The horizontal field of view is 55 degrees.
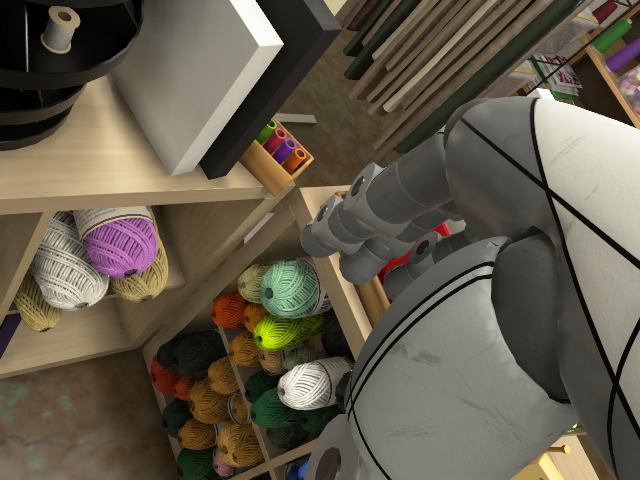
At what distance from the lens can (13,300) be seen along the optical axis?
3.300 ft

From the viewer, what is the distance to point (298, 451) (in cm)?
108.8

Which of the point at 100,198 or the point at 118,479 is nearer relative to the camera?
the point at 100,198

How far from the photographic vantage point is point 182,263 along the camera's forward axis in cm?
125.1

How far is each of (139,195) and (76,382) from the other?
77.0cm

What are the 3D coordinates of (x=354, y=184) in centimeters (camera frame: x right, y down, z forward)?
(1.1, -1.7, 18.7)

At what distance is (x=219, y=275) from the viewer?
1.23 meters

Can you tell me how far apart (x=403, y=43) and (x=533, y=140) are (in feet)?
5.60

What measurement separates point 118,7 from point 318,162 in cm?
160.6

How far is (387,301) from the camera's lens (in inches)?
36.28

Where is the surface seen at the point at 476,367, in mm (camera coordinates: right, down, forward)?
(22, 18, 84)

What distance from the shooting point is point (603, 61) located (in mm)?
2480

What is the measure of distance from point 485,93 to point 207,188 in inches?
36.06

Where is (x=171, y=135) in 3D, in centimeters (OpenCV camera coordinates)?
(-20.5, -14.5, 84.4)

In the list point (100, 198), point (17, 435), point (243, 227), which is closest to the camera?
point (100, 198)

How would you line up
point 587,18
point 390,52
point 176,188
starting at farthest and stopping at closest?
point 587,18
point 390,52
point 176,188

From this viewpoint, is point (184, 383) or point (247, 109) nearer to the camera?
point (247, 109)

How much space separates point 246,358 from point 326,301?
8.44 inches

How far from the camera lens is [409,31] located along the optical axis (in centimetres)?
166.8

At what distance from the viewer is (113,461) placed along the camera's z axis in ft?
4.53

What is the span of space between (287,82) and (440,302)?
70.5cm

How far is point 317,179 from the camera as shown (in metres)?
2.24
